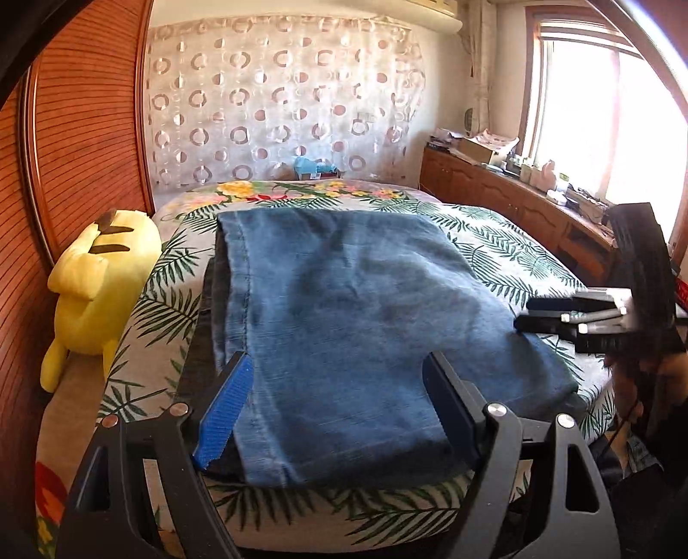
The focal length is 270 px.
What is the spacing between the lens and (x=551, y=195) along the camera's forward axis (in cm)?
102.6

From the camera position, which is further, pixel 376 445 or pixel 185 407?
pixel 376 445

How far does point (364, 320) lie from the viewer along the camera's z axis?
185 mm

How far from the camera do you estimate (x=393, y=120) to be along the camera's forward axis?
176.5cm

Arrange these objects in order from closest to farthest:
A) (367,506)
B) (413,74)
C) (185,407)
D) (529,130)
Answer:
(185,407) → (367,506) → (529,130) → (413,74)

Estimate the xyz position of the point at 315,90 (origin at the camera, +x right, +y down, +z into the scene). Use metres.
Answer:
(-0.164, -1.448, 1.537)

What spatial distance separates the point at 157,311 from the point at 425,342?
232mm

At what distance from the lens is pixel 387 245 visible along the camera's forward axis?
249 mm

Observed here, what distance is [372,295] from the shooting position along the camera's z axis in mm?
202

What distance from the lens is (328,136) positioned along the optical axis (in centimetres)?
179.2

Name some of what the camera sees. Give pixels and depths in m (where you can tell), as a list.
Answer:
- blue denim pants (344,310): 0.190 m
- yellow plush toy (99,293)
- wooden cabinet (516,198): 1.221 m
- wooden wardrobe (82,129)
- leaf-print bed (508,245): 0.389 m

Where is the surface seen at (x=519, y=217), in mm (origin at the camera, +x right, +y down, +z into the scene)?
(1037, -409, 1231)

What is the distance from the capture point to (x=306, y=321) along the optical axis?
178 millimetres

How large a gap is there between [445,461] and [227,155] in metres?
2.093

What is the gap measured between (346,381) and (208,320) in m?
0.122

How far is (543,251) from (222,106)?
201.5cm

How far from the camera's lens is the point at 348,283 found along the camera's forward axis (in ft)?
0.684

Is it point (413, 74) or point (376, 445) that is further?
point (413, 74)
